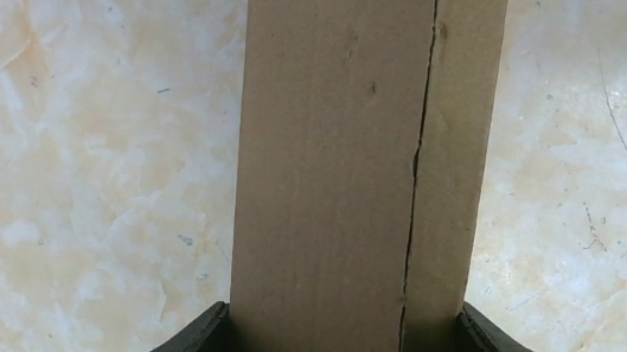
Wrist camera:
The separation between the fingertips and the cardboard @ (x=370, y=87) measures seven centimetres.
